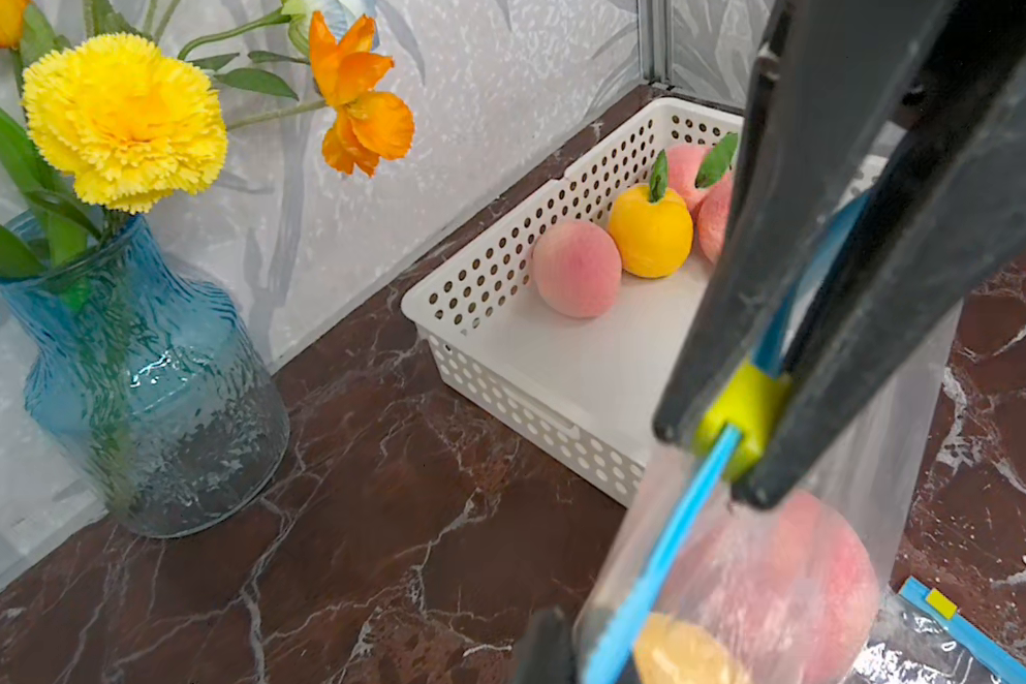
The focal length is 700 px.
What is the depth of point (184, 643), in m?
0.41
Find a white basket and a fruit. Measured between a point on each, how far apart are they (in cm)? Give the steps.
White basket: at (501, 330), depth ≈ 57.4 cm
Fruit: at (577, 261), depth ≈ 54.1 cm
Gap in the image plane ≈ 8.2 cm
Depth gap = 57.4 − 54.1 = 3.3 cm
Distance = √(gap in the image plane² + depth gap²) = √(8.2² + 3.3²) = 8.8 cm
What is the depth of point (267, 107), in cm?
54.7
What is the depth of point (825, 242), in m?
0.09
